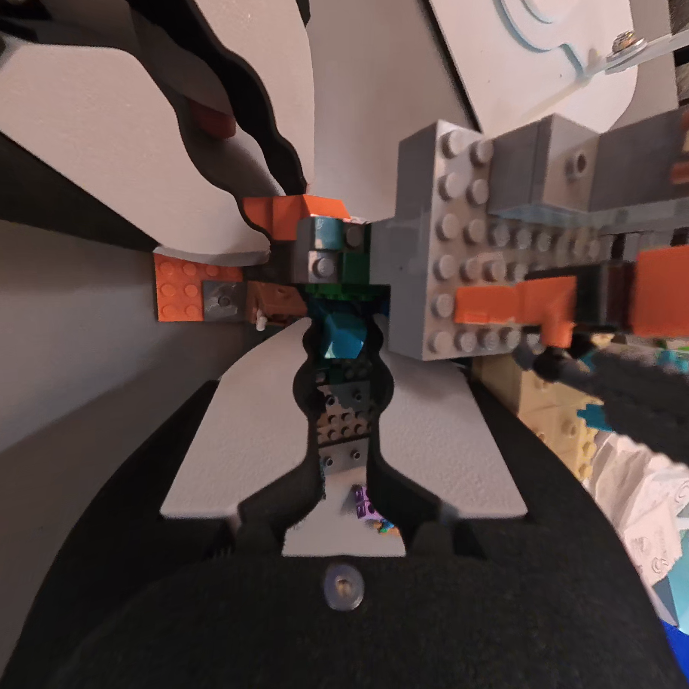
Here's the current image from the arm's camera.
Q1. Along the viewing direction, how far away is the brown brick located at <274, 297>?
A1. 12.8 centimetres.

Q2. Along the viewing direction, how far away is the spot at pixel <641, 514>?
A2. 33.3 centimetres.

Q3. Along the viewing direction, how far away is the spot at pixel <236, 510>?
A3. 6.3 centimetres.

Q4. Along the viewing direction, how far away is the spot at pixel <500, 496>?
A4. 6.6 centimetres.

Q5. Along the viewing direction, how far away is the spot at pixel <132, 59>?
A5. 6.5 centimetres.

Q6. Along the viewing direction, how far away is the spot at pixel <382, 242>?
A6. 8.5 centimetres.

